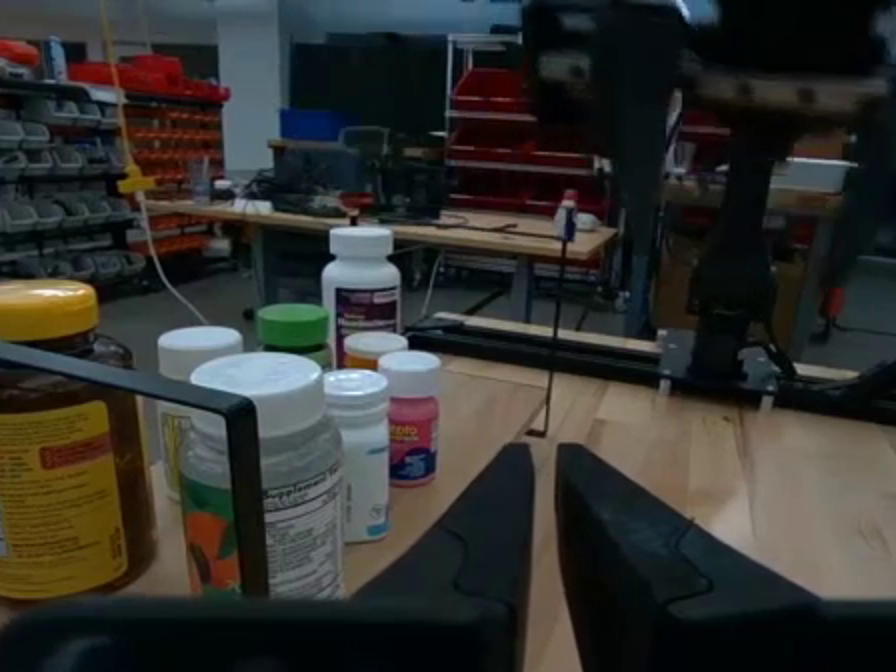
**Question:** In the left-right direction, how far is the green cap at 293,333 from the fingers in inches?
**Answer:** left 4.3 in

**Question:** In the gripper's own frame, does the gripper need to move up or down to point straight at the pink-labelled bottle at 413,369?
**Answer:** down

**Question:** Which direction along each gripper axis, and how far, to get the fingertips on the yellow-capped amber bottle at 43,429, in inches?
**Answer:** left 7.6 in, down 2.2 in and forward 5.4 in

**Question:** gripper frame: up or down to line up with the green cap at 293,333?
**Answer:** down

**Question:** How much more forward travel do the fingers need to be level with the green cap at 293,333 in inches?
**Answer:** 8.0 in

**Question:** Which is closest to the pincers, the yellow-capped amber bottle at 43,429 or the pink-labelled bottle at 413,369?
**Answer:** the yellow-capped amber bottle

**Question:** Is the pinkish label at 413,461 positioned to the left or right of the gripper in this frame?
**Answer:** left

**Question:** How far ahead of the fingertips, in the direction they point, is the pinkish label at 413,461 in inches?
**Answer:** 10.6 in

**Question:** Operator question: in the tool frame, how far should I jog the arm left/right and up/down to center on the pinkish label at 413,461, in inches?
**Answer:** left 2.5 in and down 5.6 in

